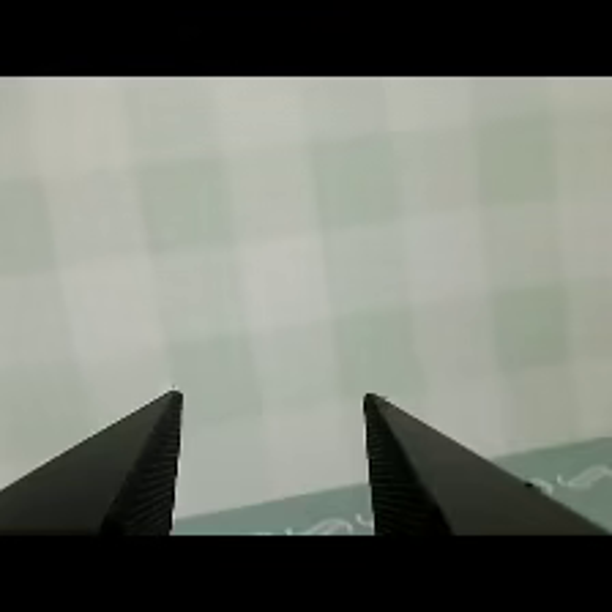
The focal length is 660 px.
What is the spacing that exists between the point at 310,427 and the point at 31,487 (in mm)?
238

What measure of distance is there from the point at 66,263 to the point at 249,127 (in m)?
0.101

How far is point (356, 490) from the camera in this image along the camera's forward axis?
1.045 ft

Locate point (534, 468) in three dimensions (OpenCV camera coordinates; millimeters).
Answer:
(125, 76, 330)

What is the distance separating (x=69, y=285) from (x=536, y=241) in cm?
22.0

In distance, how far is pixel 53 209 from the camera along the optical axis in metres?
0.286

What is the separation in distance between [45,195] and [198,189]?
0.216 feet

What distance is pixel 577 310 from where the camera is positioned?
0.323 meters

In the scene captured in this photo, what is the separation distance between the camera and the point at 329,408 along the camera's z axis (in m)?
0.313

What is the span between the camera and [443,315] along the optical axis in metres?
0.315

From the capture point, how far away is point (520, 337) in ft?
1.054

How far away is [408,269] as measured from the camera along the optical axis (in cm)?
31.0

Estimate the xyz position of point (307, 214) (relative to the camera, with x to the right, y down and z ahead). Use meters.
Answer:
(0.010, -0.047, 0.301)

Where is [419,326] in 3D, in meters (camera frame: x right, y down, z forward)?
(0.064, 0.005, 0.314)

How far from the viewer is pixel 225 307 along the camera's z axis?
0.988 ft

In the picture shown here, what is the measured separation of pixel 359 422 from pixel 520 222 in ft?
0.404

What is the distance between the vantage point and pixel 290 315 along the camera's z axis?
30.6 centimetres

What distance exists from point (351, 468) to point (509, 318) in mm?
106
